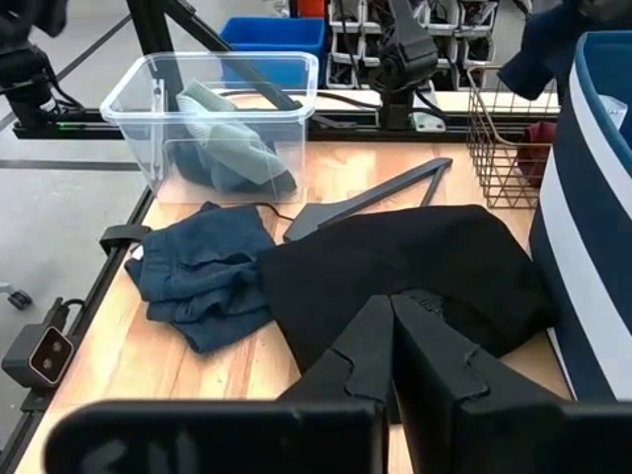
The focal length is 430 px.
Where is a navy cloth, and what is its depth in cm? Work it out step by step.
Pixel: (195, 274)
Edge pixels: (147, 311), (273, 245)
Apparent size = sqrt((273 - 147)^2 + (311 - 245)^2) = 142 px
Actual size: about 15.3 cm
Distance = focal length * actual size / apparent size = 430 * 15.3 / 142 = 46.3 cm
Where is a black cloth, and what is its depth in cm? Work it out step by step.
Pixel: (439, 250)
Edge pixels: (267, 297), (540, 275)
Apparent size = sqrt((540 - 267)^2 + (297 - 275)^2) = 274 px
Actual size: about 27.5 cm
Distance = focal length * actual size / apparent size = 430 * 27.5 / 274 = 43.2 cm
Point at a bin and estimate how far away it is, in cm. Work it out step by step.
Pixel: (219, 153)
Edge pixels: (118, 126), (304, 129)
Apparent size = sqrt((304 - 118)^2 + (129 - 126)^2) = 186 px
Actual size: about 22.2 cm
Distance = focal length * actual size / apparent size = 430 * 22.2 / 186 = 51.3 cm
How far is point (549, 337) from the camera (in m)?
0.436
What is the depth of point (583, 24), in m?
0.429
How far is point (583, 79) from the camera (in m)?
0.327
